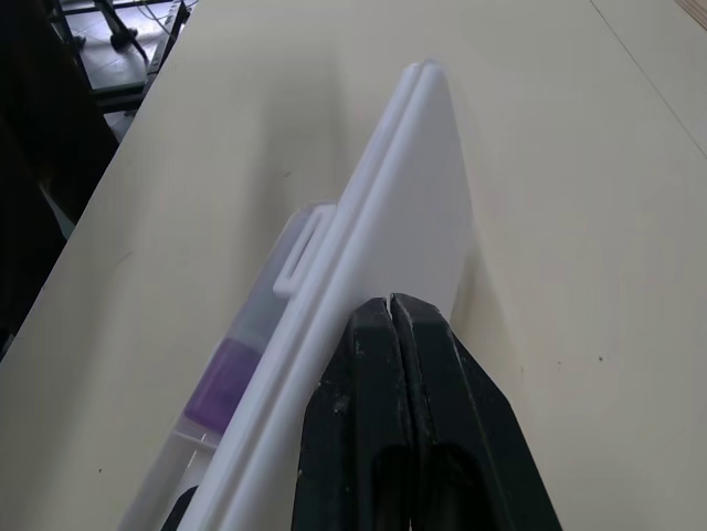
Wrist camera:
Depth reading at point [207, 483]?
Around 7.0 centimeters.
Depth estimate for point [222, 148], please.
Around 32.0 centimeters.
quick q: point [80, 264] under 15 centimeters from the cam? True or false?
False.
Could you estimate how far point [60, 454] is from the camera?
Around 18.9 centimeters.
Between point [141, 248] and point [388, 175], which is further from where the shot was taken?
Point [141, 248].
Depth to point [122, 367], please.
Around 21.2 centimeters.
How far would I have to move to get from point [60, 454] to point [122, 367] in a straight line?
Around 4.3 centimeters.
